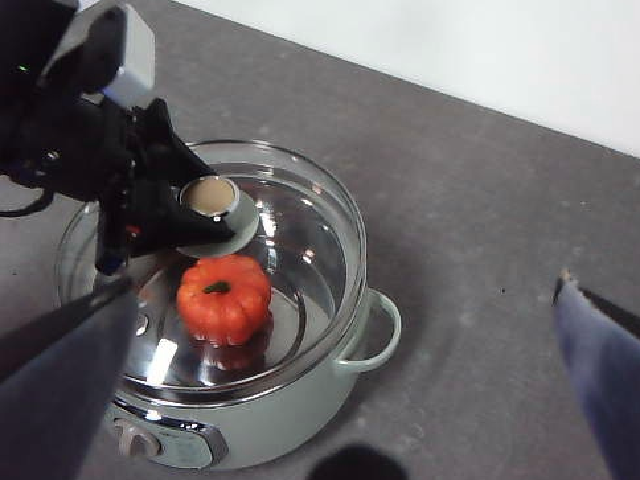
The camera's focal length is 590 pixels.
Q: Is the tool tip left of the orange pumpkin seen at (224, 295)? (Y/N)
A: N
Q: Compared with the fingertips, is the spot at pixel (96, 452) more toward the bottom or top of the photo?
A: bottom
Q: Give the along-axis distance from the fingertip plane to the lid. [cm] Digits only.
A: 38.2
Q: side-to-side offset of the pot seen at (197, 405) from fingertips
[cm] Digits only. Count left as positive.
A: 10.0
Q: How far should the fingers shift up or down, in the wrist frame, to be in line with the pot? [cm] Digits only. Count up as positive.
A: -21.6
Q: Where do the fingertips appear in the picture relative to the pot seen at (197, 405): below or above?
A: above
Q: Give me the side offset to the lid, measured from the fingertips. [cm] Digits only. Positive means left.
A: 3.8
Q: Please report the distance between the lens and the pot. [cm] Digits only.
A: 40.3
